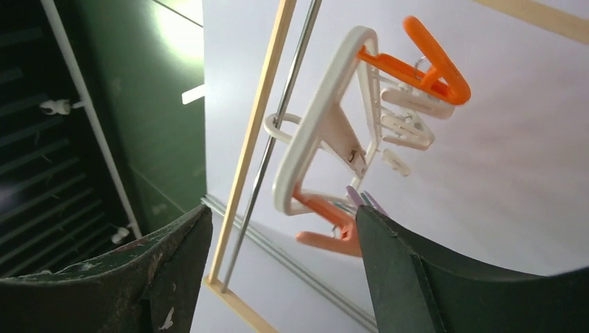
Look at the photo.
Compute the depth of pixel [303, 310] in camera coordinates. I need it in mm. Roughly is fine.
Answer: 930mm
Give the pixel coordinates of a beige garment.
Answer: No beige garment in view, so I can't say.
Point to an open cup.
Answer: The camera can't see the open cup from here.
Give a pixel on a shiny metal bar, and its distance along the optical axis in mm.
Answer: [278, 125], 364mm
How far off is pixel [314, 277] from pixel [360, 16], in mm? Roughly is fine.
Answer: 792mm
